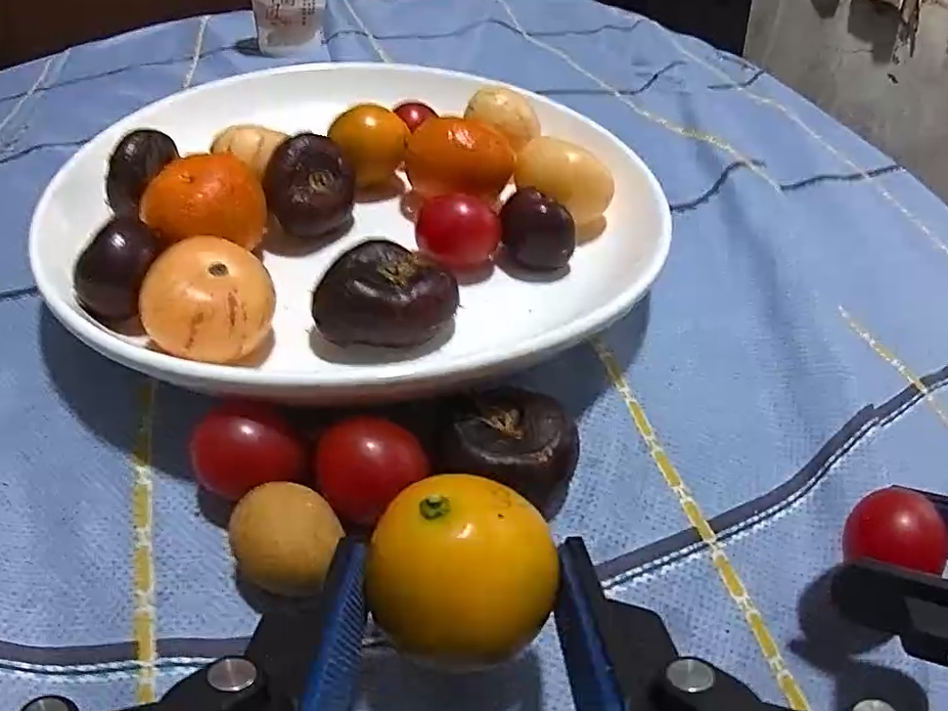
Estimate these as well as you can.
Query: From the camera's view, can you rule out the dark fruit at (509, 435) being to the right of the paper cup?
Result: No.
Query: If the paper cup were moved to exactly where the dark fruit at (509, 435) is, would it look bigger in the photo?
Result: Yes.
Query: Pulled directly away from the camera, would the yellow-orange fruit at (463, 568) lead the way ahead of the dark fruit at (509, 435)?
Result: No.
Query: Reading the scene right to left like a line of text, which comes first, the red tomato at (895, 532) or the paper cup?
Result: The red tomato.
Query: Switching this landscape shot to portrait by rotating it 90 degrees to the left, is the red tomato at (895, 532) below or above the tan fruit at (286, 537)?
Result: Above.
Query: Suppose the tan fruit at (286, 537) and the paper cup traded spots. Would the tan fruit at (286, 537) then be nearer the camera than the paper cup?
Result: No.
